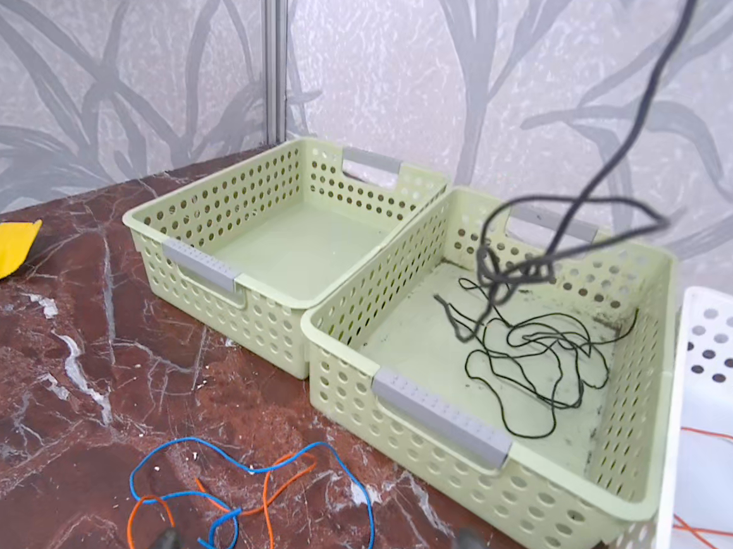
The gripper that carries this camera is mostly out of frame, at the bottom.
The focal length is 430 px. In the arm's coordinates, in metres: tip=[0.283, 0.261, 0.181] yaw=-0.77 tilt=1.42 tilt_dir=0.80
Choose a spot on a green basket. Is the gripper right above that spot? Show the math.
Green basket: pixel (253, 241)
Going straight down, the gripper lands: below the picture
Offset right in the picture ≈ -0.072 m
Offset up in the picture ≈ 0.408 m
Picture right, in the arm's axes = (cos(yaw), sin(yaw)) = (cos(-0.77), sin(-0.77)) = (0.718, -0.696)
Picture up, in the arm's axes = (-sin(yaw), cos(yaw)) = (0.696, 0.718)
Move = offset right * picture right + offset up * picture up = -0.072 * (0.718, -0.696) + 0.408 * (0.696, 0.718) = (0.232, 0.343) m
Goal = tip + move = (0.283, 0.261) + (0.232, 0.343) = (0.515, 0.604) m
Distance to move = sqrt(0.232^2 + 0.343^2) = 0.414 m
Lined up (within 0.02 m)? 0.414 >= 0.02, so no
